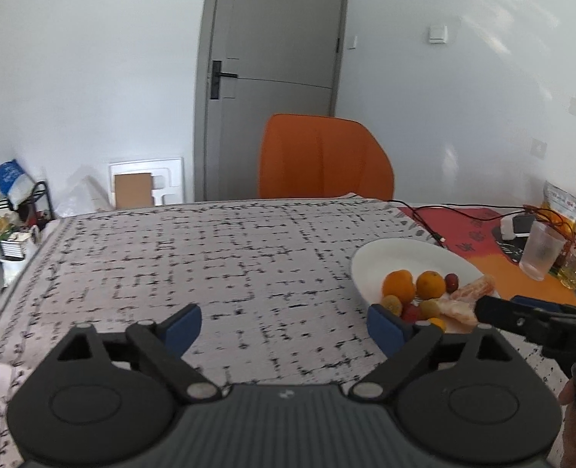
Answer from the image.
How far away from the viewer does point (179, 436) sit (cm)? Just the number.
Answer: 4.2
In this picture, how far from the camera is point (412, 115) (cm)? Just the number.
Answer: 109.9
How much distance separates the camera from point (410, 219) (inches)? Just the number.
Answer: 20.9
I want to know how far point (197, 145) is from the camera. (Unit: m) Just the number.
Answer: 1.567
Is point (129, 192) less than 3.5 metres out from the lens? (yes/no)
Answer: Yes
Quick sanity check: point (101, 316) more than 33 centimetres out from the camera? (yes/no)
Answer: No
